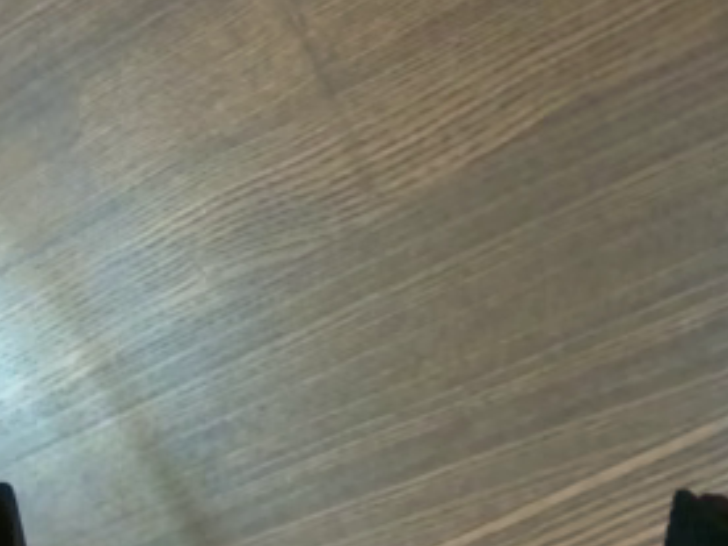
What depth would a depth sensor at the camera report for the surface at column 623, row 502 in centimetres?
~30.8 centimeters
What's the depth to the surface at column 375, row 365 in centimetres?
~31.9 centimeters
depth from camera for the surface at column 631, row 373
(Unit: centimetres)
~30.3 centimeters
Do you think the surface at column 650, row 515 or the surface at column 721, row 523 is closer to the camera?
the surface at column 721, row 523
What depth would a depth sensor at the camera report for the surface at column 642, row 228 in centimetres?
~29.6 centimeters
